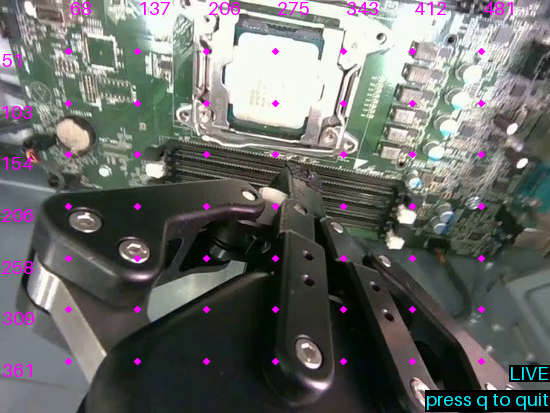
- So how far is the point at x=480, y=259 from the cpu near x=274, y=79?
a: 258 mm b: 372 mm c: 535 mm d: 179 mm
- d
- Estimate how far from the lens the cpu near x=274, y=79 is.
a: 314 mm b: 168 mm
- b
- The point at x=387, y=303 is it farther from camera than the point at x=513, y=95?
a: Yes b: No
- b
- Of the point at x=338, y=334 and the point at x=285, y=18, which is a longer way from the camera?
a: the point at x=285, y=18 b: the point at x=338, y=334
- a
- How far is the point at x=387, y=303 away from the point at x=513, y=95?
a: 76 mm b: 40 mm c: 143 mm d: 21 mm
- c
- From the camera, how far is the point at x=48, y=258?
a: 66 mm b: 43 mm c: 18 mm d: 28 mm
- a
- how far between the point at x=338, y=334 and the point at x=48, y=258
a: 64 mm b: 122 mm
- a
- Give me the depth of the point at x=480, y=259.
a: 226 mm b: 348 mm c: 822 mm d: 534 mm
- a
